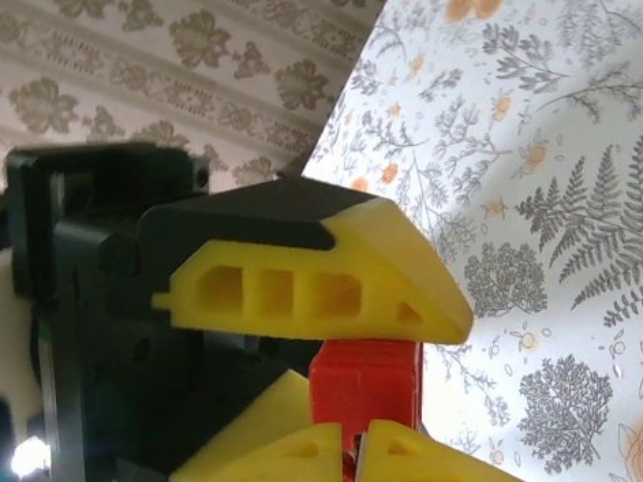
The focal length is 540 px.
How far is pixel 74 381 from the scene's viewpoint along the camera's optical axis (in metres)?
0.123

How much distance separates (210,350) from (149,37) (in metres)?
0.549

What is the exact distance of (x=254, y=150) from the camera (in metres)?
0.724

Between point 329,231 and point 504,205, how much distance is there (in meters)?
0.283

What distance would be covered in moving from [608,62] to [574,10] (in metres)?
0.057

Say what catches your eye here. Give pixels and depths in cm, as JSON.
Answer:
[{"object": "padlock", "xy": [367, 385], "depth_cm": 10.0}]

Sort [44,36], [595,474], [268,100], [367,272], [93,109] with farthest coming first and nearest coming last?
[268,100]
[93,109]
[44,36]
[595,474]
[367,272]

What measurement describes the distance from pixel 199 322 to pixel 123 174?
0.155 ft

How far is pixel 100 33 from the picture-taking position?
60.3 centimetres

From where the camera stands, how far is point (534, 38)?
1.223 feet

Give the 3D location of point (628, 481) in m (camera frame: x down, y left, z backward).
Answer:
(0.114, -0.146, -0.244)

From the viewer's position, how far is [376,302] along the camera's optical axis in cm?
10.8

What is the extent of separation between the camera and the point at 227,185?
2.422 ft

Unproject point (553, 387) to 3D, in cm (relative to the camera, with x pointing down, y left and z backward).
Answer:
(8.2, -13.0, -29.1)

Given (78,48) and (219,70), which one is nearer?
(78,48)

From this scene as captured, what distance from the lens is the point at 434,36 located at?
48.5 centimetres

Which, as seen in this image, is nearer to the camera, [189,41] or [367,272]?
[367,272]

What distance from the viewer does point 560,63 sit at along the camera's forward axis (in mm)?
346
